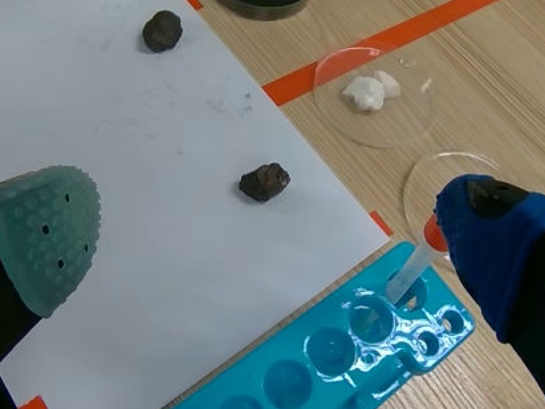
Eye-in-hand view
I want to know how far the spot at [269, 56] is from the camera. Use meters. 0.377 m
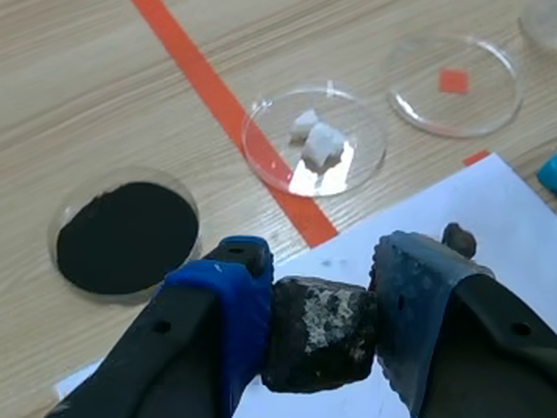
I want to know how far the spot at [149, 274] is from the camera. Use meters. 0.347 m
